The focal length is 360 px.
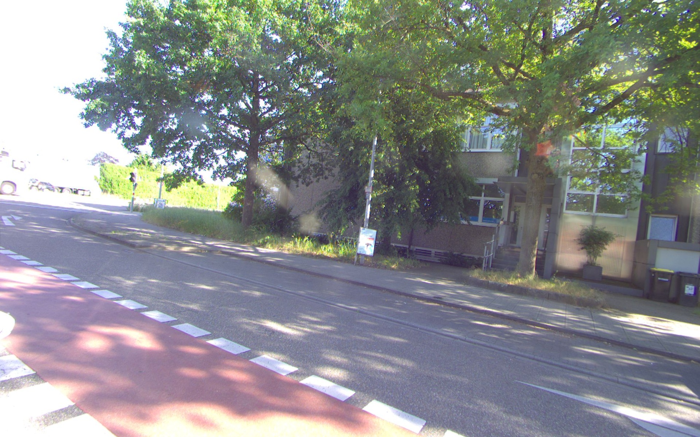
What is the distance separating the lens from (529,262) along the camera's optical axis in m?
10.4

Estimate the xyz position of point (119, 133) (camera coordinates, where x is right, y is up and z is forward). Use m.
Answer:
(-9.26, 3.67, 14.36)

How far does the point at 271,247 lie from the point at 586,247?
1239 cm

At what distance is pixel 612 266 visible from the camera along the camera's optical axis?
51.6 ft

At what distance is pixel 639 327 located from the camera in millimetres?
7492

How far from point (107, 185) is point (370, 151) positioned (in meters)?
62.3

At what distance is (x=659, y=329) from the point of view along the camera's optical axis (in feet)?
24.9

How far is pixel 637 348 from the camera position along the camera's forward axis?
6.26 meters

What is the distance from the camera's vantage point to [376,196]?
1381 cm

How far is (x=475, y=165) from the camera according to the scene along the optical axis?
1906 cm

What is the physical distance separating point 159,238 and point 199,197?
6778 centimetres

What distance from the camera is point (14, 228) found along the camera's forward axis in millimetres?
11937

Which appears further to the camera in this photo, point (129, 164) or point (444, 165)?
point (129, 164)

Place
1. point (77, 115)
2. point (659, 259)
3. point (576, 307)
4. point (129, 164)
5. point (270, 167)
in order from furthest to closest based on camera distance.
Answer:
1. point (129, 164)
2. point (270, 167)
3. point (77, 115)
4. point (659, 259)
5. point (576, 307)

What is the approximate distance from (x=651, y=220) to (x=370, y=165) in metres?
12.8

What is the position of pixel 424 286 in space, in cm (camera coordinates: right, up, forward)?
(197, -150, 967)

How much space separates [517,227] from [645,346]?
1283cm

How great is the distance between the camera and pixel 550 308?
851 cm

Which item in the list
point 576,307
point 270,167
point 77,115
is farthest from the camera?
point 270,167

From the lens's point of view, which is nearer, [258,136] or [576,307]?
[576,307]

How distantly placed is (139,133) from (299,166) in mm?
11155

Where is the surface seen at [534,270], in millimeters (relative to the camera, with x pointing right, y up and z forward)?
(5281, -1158, 10380)

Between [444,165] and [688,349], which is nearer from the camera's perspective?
[688,349]
